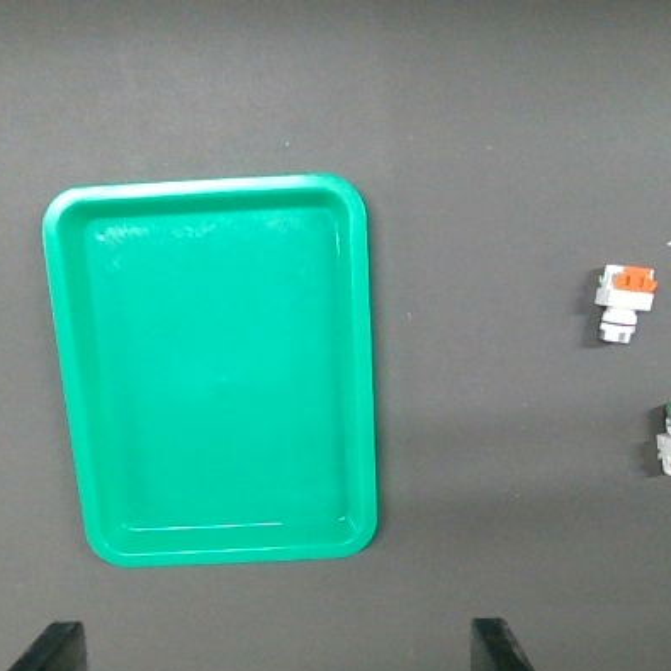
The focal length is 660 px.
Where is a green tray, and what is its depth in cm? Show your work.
Location: (209, 298)
Edges: (202, 180), (222, 560)
Size in pixels = sqrt((222 - 202)^2 + (560 - 180)^2) = 381 px
Physical size: about 32.8 cm
Distance = focal length * physical size / size in pixels = 660 * 32.8 / 381 = 56.8 cm
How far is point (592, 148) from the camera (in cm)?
54.1
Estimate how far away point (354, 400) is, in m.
0.567
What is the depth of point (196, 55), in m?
0.524
